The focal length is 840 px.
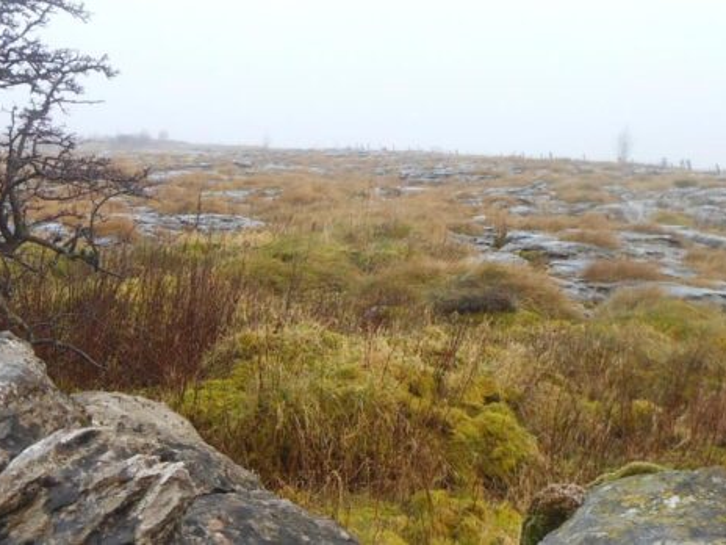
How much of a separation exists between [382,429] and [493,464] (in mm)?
814

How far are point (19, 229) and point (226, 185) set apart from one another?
68.3 ft

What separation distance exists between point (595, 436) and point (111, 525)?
4.68 metres

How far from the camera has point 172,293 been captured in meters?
7.19

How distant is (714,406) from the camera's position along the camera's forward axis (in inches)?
299

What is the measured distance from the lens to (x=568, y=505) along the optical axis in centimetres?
344

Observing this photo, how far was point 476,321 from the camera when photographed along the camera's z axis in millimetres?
10633

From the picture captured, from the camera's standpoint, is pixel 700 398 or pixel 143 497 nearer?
pixel 143 497

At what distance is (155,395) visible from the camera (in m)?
5.86

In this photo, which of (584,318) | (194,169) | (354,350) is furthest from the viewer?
(194,169)

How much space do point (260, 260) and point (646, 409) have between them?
19.1 ft

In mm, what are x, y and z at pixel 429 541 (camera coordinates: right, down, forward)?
(308, 1371, 4543)

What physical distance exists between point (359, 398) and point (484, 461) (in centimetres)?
90

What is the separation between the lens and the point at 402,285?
12094 millimetres

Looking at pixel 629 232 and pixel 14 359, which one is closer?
pixel 14 359

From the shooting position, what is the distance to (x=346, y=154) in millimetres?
62366

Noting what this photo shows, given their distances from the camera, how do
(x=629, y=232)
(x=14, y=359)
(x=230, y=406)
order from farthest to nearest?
(x=629, y=232), (x=230, y=406), (x=14, y=359)

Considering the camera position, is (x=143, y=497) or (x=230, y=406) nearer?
(x=143, y=497)

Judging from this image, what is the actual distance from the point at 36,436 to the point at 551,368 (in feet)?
19.1

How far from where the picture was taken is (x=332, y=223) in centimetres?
1709

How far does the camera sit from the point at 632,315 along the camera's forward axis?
479 inches

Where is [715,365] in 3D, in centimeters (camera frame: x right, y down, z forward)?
(329, 91, 938)

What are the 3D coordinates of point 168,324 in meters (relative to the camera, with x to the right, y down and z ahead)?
(-1.51, 0.41, 6.47)
